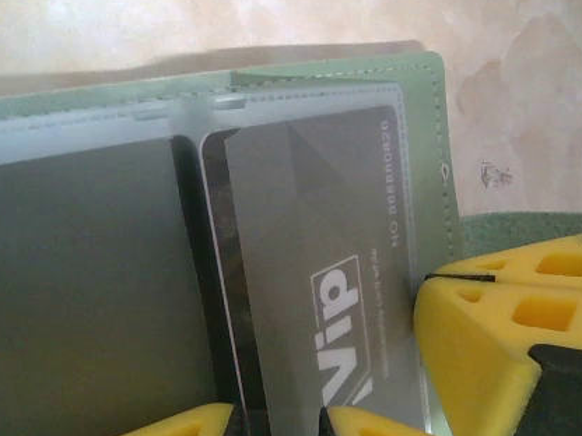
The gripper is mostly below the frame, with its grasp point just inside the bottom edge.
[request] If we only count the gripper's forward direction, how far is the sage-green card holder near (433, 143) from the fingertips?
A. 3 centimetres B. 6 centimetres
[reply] B
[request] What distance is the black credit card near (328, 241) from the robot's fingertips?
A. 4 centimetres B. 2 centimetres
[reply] A
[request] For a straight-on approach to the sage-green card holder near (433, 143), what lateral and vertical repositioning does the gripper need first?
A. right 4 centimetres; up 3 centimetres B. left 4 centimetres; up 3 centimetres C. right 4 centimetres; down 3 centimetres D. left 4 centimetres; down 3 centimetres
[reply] A
